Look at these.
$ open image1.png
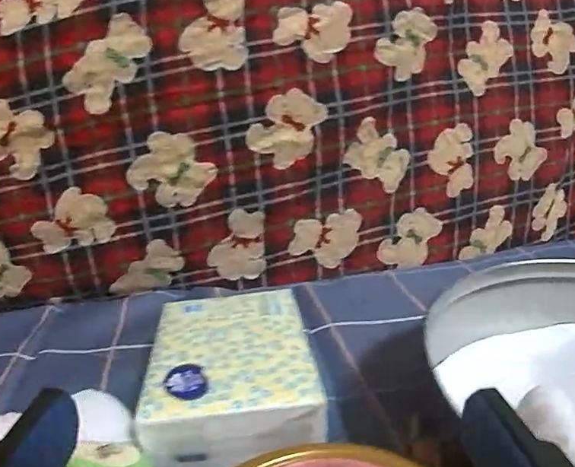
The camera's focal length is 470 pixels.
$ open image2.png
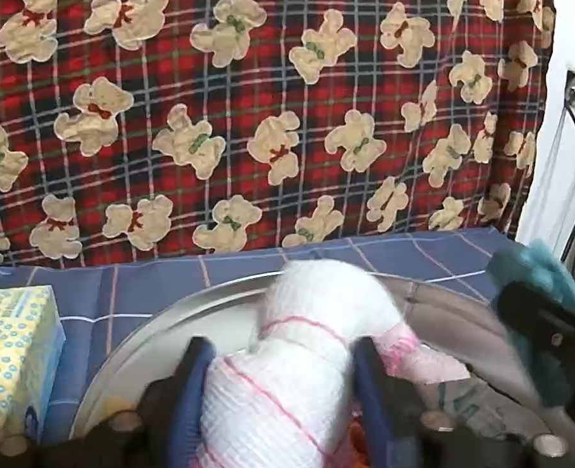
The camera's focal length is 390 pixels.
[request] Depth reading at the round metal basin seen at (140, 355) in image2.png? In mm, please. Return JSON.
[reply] {"answer_mm": 181}
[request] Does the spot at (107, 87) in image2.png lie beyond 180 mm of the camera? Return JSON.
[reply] {"answer": true}
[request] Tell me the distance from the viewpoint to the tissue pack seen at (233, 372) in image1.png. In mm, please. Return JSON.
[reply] {"answer_mm": 230}
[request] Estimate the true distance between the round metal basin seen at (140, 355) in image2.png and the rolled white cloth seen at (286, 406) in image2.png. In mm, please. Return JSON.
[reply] {"answer_mm": 117}
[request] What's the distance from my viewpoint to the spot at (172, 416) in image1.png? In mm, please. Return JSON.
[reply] {"answer_mm": 202}
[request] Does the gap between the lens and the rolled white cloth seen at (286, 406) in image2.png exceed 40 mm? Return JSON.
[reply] {"answer": true}
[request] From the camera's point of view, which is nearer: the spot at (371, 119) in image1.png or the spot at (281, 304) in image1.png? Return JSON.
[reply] {"answer": "spot at (281, 304) in image1.png"}
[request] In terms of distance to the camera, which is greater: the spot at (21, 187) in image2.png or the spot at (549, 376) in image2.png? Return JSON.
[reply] {"answer": "spot at (21, 187) in image2.png"}
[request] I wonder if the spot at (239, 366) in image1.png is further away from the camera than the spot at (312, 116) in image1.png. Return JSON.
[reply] {"answer": false}
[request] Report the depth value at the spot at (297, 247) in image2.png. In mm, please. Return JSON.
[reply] {"answer_mm": 454}
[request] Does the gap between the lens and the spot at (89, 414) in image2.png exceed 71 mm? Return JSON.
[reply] {"answer": true}
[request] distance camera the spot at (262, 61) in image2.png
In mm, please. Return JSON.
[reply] {"answer_mm": 361}
